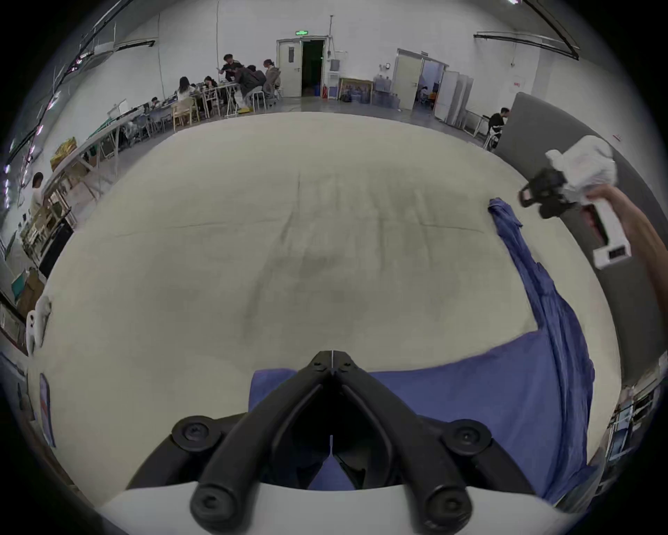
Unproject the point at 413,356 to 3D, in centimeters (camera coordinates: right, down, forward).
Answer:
(7.6, 8.5, 16.8)

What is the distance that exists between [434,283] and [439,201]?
205 millimetres

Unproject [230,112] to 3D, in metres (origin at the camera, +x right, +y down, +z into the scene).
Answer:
(-2.312, -3.468, 3.095)

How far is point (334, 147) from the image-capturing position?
1.472 feet

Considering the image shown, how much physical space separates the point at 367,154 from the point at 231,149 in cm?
37.3

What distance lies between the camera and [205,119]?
3.17 meters

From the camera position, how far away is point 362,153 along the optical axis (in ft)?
1.44

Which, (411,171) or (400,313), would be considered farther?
(411,171)

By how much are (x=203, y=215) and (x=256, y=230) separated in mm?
114

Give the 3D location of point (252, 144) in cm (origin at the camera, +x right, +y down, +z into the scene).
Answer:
(-22.9, -35.1, 45.8)

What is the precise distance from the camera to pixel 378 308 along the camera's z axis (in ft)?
0.65

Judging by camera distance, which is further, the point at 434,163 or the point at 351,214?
the point at 434,163

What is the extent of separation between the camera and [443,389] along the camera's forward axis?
0.15 metres

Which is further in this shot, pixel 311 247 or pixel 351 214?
pixel 351 214

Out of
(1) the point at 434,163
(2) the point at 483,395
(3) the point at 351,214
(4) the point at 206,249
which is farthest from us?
(1) the point at 434,163

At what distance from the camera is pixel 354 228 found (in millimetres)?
266

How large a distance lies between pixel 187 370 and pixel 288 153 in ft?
1.51

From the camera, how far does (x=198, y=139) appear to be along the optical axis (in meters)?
0.55

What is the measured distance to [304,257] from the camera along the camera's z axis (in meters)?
0.23

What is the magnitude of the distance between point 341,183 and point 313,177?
5.5cm

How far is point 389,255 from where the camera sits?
242 millimetres

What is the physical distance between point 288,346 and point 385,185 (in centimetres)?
32.0

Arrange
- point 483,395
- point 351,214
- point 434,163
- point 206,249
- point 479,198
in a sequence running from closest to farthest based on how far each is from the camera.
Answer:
1. point 483,395
2. point 206,249
3. point 351,214
4. point 479,198
5. point 434,163
